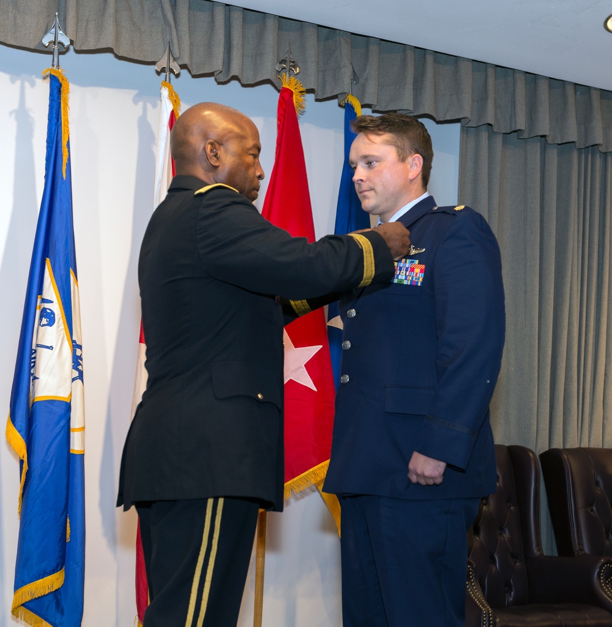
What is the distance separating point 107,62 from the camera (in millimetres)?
3232

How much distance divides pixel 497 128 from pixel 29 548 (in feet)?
9.42

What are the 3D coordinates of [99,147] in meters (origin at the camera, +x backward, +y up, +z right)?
(-3.19, 0.71, -0.88)

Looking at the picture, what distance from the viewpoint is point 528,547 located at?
340 centimetres

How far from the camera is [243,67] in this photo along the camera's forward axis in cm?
333

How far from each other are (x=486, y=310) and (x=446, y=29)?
194 cm

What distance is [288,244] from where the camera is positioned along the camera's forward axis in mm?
1677

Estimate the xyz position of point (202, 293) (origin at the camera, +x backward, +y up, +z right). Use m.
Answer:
(-1.69, 0.04, -0.23)

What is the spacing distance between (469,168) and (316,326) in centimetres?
125

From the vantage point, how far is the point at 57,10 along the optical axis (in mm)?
2951

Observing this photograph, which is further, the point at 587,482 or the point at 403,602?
the point at 587,482

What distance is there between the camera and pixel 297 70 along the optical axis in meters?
3.32

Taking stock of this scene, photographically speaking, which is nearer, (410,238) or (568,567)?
(410,238)

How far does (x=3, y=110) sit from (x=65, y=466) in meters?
1.46

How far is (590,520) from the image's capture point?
136 inches

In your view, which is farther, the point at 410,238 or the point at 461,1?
the point at 461,1

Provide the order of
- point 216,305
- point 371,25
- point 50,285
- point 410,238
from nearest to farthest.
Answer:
point 216,305
point 410,238
point 50,285
point 371,25

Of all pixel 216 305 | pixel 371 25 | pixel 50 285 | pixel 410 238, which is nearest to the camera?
pixel 216 305

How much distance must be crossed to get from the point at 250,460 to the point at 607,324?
3034 mm

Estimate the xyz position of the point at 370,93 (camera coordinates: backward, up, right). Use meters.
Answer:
(-3.51, 1.03, 0.30)

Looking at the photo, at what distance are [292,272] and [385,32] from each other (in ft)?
7.27

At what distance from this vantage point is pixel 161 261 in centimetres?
174

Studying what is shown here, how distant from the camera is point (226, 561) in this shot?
61.7 inches
